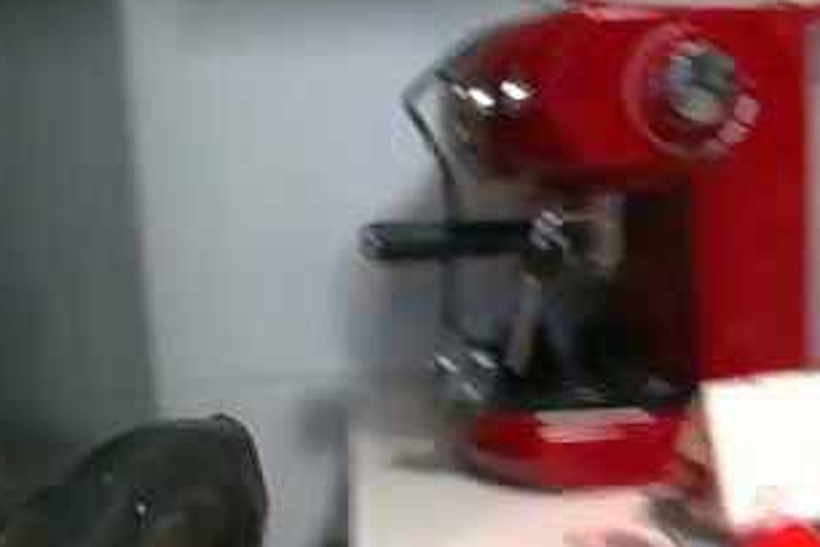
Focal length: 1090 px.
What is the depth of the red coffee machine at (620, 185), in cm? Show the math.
True size ≈ 26.7 cm
Edges: (618, 484), (622, 4)
Apparent size = √((622 − 618)² + (484 − 4)²) = 480 px
Distance from the camera = focal length × true size ÷ apparent size = 1090 × 26.7 ÷ 480 = 60.6 cm
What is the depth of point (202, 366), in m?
0.79
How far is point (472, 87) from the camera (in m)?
0.64
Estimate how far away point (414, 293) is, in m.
0.81
